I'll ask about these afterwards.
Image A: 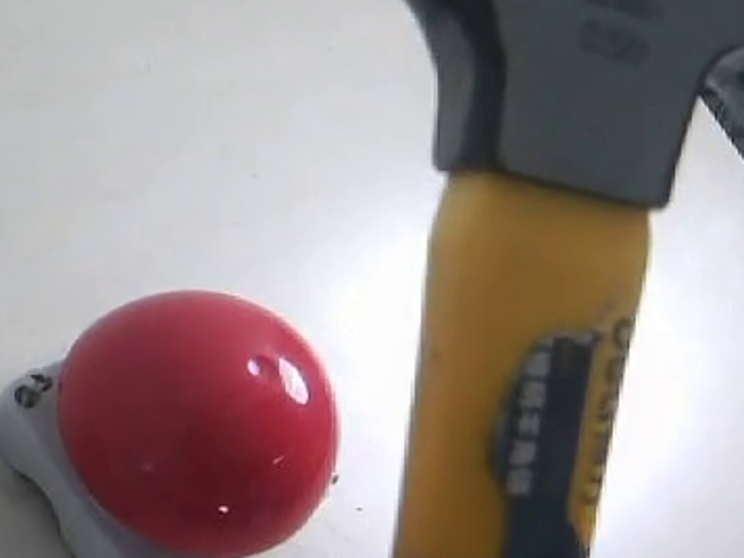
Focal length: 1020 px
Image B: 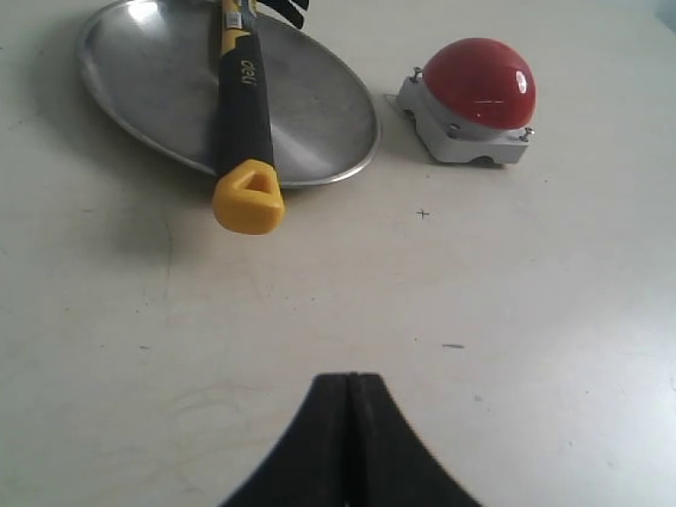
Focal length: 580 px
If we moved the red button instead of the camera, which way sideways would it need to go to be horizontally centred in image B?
left
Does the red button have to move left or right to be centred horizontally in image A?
right
